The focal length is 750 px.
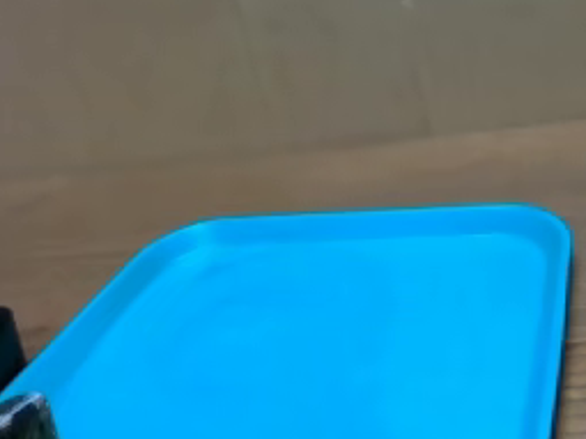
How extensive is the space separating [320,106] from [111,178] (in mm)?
225

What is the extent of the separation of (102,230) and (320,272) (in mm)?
241

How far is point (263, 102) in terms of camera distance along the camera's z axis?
27.07 inches

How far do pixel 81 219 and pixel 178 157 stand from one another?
0.12 m

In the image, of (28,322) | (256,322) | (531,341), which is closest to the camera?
(531,341)

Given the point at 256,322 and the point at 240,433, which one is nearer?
the point at 240,433

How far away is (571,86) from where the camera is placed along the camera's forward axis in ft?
1.89

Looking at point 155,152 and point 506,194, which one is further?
point 155,152

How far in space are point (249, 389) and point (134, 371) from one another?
82 mm

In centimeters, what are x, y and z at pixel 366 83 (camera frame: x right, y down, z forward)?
(6.5, -11.8, 64.1)

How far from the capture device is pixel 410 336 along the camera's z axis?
0.40m

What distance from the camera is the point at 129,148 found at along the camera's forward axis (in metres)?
0.77

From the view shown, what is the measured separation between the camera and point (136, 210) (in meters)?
0.67

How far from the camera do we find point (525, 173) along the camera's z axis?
529 millimetres

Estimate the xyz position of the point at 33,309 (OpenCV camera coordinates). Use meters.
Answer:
(-0.177, 0.061, 0.560)

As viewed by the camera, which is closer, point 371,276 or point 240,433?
point 240,433

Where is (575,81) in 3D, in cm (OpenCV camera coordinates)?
(22.9, -11.1, 57.2)

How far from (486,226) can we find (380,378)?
139mm

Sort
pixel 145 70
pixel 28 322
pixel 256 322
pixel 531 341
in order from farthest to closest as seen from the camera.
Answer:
pixel 145 70 → pixel 28 322 → pixel 256 322 → pixel 531 341

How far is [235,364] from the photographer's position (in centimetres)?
42.9

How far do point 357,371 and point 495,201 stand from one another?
18.3cm

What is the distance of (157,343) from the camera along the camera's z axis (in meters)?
0.47

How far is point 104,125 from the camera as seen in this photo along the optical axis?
0.76 m
